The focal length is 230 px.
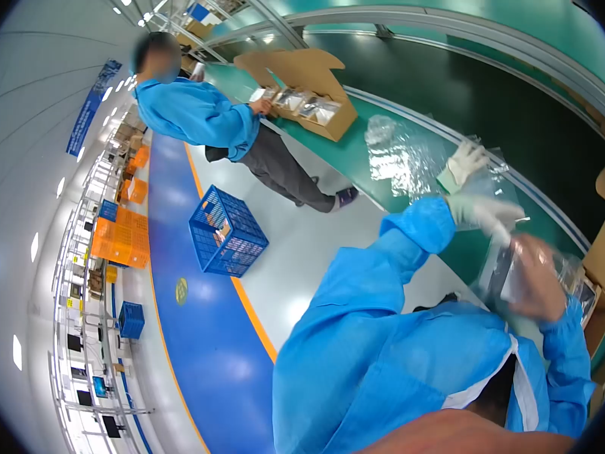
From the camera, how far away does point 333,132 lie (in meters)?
0.795

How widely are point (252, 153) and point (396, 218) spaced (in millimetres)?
931

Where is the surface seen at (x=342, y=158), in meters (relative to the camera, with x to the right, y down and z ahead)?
(0.149, -0.248, 0.819)

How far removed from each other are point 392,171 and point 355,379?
0.642 metres

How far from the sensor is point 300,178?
1.422m

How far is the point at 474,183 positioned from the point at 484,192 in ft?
0.133

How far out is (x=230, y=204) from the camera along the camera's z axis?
7.135ft

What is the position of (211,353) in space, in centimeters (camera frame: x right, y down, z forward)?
(-105.8, 149.7, 229.3)

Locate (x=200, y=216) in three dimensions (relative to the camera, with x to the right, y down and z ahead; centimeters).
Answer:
(-112.4, -10.9, 239.9)

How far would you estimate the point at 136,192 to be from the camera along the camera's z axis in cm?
656.1

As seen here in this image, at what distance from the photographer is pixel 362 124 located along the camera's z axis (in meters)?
0.789

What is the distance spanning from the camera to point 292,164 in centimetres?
132.5

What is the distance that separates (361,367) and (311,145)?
0.921 m

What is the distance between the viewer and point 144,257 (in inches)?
178.45

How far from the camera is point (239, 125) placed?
911 millimetres

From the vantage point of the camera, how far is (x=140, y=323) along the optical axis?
4.268 m
